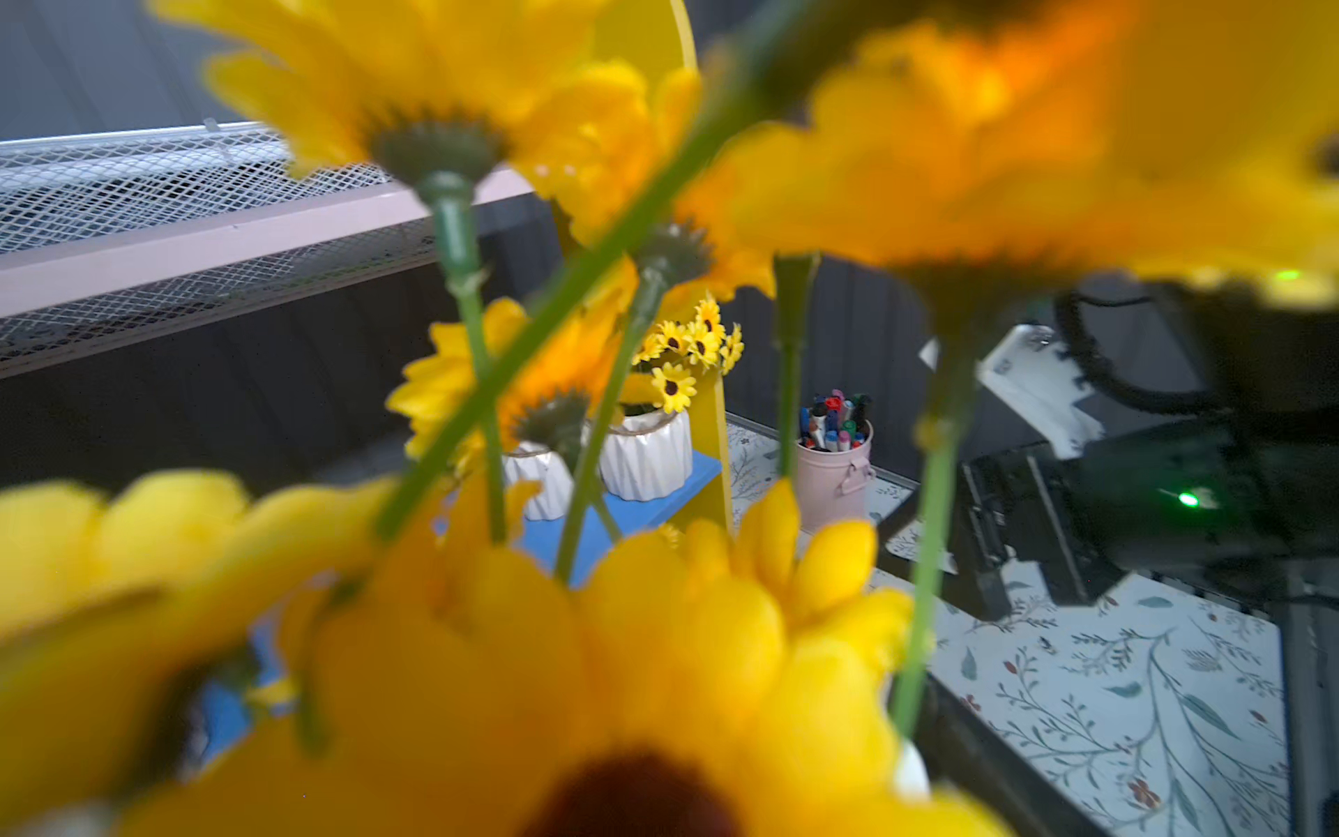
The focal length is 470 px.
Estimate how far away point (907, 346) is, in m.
0.602
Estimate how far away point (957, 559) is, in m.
0.224
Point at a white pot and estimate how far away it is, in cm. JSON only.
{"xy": [648, 446], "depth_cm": 40.3}
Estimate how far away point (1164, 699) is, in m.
0.372
